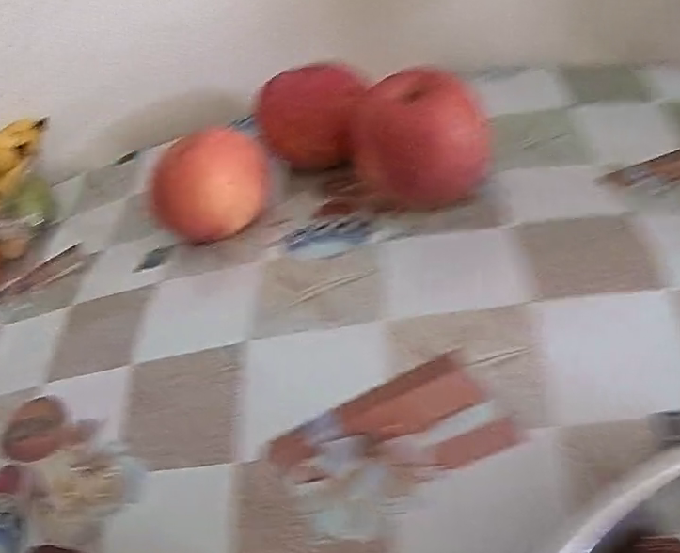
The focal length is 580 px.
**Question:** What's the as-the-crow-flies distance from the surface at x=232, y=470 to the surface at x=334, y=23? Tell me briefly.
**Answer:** Approximately 32.9 cm.

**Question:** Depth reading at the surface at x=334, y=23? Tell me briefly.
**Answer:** Maybe 40.8 cm.

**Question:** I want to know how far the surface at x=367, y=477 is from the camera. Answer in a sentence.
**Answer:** That's 20.9 cm.

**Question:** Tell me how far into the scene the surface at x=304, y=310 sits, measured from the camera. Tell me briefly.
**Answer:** Close to 27.6 cm.

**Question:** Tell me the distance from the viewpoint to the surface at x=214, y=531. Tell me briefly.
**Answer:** About 21.0 cm.

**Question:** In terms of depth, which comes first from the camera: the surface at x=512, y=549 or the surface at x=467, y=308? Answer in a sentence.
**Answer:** The surface at x=512, y=549 is the nearer one.

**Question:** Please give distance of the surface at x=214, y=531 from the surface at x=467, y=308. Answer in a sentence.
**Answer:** It comes to 14.3 cm.

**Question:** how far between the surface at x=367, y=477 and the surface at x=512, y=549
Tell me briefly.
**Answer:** About 6.2 cm.

